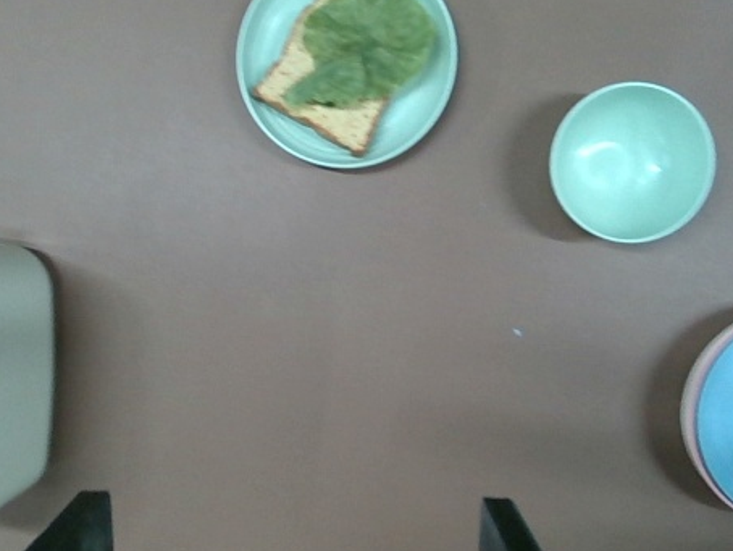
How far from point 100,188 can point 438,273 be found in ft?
1.116

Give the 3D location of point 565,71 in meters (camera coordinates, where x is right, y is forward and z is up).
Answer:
(0.184, 0.593, 0.188)

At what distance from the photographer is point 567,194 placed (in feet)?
1.853

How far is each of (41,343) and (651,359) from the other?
0.576m

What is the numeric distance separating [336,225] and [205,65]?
0.199 m

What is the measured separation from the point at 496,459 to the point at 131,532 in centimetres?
37.4

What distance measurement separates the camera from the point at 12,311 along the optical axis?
0.525 metres

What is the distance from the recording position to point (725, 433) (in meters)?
0.583

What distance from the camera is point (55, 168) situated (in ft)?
1.986

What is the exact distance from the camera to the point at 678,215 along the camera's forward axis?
55.6 centimetres

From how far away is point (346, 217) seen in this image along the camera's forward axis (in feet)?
1.973

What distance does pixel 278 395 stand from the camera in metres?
0.608

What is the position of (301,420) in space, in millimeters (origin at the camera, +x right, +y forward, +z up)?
(-64, 608, -143)

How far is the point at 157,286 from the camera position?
1.993 feet

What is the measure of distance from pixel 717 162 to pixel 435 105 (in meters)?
0.266

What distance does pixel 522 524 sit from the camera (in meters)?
0.136

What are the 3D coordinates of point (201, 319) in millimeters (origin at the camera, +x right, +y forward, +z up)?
(-163, 607, -43)

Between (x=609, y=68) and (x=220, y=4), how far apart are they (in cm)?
37.0
